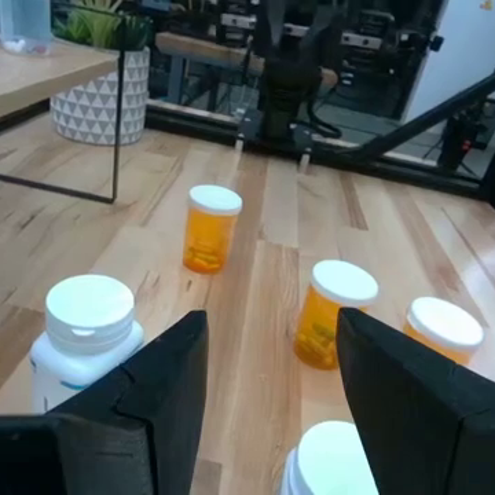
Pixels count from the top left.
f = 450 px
the orange white-capped bottle @ [216, 204] estimated length	7.6cm.
the orange white-capped bottle @ [216, 204] width estimate	3.9cm.
Distance (the white bottle @ [91, 338], the orange white-capped bottle @ [216, 204])	19.4cm.
nearer of the white bottle @ [91, 338] and the orange white-capped bottle @ [216, 204]	The white bottle.
